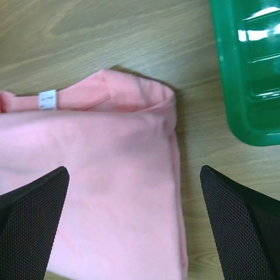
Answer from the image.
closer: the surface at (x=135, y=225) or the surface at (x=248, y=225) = The surface at (x=248, y=225).
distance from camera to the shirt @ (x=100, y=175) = 22.0 cm.
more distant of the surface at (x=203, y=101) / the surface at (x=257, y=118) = The surface at (x=203, y=101).
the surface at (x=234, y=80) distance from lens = 13.0 cm.
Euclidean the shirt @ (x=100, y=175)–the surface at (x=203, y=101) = 11.8 cm.
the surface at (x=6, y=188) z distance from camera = 26.0 cm.
